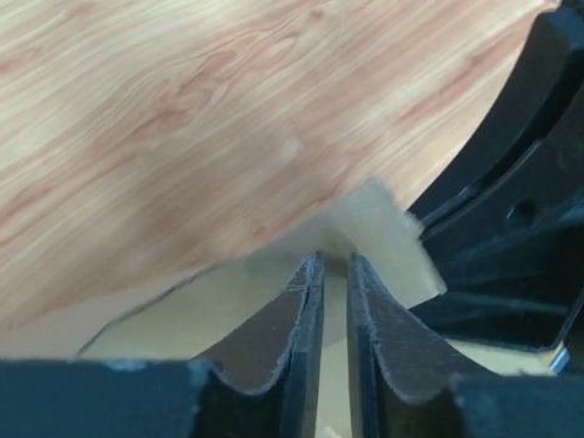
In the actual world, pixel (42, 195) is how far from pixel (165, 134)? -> ~8.6 cm.
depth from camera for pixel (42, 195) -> ~34.2 cm.
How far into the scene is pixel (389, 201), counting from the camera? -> ~14.9 cm.
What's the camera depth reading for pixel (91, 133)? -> ~35.6 cm.
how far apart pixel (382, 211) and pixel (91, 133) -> ~26.4 cm.
